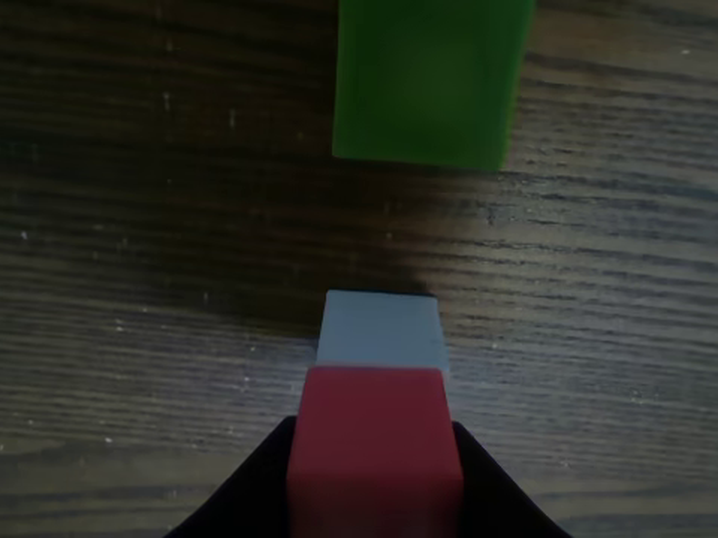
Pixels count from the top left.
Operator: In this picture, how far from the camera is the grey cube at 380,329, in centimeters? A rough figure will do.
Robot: approximately 10 cm
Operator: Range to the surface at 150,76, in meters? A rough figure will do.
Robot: approximately 0.09 m
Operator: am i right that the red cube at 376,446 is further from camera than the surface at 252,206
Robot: no
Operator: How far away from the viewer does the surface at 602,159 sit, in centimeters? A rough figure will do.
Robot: approximately 10 cm
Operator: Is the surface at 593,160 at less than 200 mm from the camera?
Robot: yes
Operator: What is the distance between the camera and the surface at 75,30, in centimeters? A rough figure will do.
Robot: approximately 9 cm
